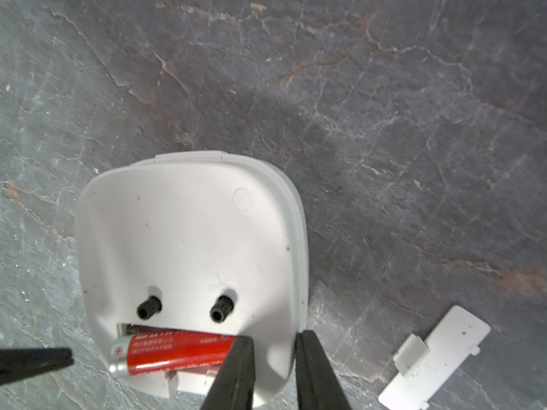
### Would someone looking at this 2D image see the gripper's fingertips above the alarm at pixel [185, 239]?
No.

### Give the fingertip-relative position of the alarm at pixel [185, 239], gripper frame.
3.3cm left, 3.6cm up and 1.7cm forward in the hand's frame.

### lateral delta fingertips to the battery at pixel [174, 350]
I'd say 3.7cm left.

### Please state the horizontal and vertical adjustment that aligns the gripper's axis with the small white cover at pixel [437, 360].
7.3cm right and 2.4cm down should do it.

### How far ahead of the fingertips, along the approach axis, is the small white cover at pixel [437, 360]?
1.5cm.

